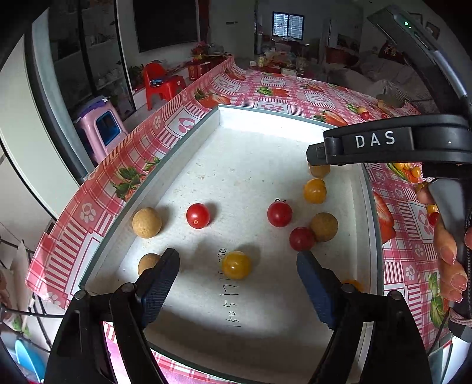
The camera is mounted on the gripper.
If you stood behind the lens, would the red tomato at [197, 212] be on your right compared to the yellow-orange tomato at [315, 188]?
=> no
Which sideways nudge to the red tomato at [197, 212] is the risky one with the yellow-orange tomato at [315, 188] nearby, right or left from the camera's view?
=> right
